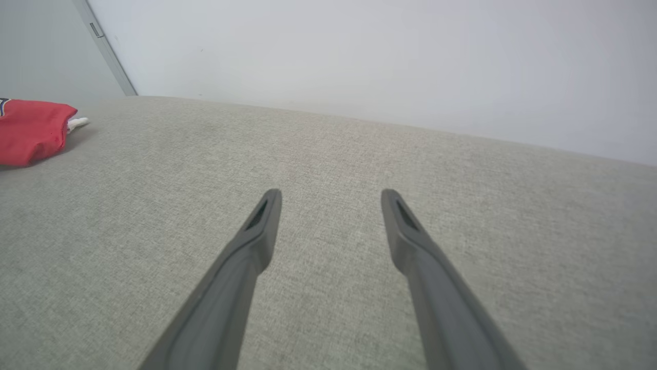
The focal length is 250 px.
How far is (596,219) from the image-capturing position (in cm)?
17.5

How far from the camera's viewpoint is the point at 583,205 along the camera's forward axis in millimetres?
186

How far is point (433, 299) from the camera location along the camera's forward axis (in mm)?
65

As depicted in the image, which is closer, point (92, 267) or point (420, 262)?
point (420, 262)

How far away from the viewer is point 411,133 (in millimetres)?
299

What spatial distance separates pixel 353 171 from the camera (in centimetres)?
23.0

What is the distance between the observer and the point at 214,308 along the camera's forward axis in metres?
0.06

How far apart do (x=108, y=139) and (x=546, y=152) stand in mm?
522

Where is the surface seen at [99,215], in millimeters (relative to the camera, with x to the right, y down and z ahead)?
(-194, 28, 204)

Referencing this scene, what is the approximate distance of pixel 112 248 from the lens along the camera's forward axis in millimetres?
177

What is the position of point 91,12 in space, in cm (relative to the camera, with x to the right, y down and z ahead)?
(-61.6, -44.3, 60.8)

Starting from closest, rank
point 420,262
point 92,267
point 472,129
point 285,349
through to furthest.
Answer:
1. point 420,262
2. point 285,349
3. point 92,267
4. point 472,129

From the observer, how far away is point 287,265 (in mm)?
160

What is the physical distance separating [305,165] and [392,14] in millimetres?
303

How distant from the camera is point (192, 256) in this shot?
6.62 inches

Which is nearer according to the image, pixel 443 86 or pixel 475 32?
pixel 475 32

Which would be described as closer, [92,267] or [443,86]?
[92,267]

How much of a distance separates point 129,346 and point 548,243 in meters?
0.26

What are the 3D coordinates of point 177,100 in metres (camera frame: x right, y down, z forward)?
(-0.267, -0.145, 0.439)

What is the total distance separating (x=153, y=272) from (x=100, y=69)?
804 mm

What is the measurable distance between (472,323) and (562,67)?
0.45m

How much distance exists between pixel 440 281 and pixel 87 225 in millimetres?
261

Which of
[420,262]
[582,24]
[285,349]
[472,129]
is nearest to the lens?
[420,262]
